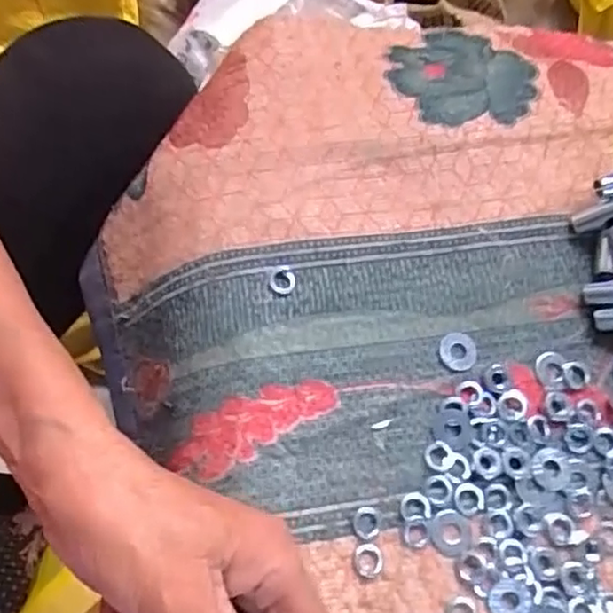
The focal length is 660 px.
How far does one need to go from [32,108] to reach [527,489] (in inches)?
13.00

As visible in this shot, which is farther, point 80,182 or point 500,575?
point 80,182

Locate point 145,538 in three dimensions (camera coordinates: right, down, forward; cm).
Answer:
(-5.6, 8.0, 22.9)

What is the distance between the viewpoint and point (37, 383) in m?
0.247

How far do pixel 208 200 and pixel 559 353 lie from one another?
192mm

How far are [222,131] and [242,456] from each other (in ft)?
0.546

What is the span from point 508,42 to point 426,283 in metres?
0.186

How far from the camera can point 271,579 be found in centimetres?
24.1

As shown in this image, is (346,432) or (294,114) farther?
(294,114)

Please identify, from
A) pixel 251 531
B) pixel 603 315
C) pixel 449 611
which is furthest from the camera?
pixel 603 315

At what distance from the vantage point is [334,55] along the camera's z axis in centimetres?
37.2

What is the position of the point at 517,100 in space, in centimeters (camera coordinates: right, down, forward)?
(11.8, -11.5, 36.8)

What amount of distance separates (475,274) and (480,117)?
0.090 metres

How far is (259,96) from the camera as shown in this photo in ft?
1.149

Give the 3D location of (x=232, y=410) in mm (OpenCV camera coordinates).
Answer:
(-34, 48, 303)

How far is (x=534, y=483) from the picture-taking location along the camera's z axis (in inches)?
12.30

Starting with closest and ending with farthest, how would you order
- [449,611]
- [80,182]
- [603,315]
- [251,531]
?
[251,531] < [449,611] < [603,315] < [80,182]

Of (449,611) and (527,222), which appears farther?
(527,222)

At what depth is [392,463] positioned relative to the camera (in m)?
0.310

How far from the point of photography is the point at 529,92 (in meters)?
0.372

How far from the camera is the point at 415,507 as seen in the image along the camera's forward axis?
0.304 meters

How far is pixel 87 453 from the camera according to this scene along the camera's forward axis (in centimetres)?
24.1

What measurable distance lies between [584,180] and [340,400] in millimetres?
182
